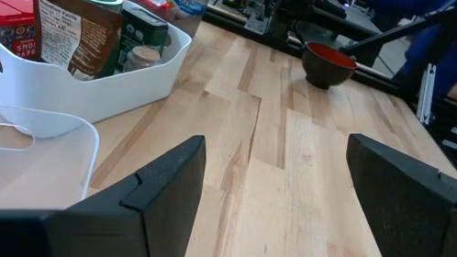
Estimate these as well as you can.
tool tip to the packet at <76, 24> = 246 millimeters.
